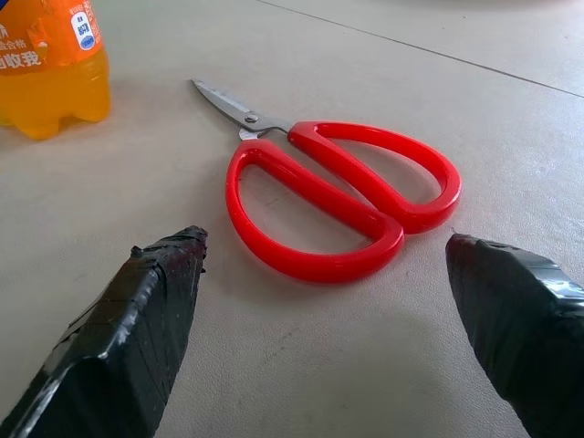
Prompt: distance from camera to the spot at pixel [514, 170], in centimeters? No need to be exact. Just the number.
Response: 15

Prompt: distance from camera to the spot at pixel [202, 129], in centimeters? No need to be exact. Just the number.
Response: 17

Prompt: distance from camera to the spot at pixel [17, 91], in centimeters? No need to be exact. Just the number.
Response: 15

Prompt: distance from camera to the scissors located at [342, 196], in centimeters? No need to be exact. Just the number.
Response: 13

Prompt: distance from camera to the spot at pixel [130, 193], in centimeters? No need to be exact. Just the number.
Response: 14

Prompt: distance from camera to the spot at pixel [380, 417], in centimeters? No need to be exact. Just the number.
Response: 8

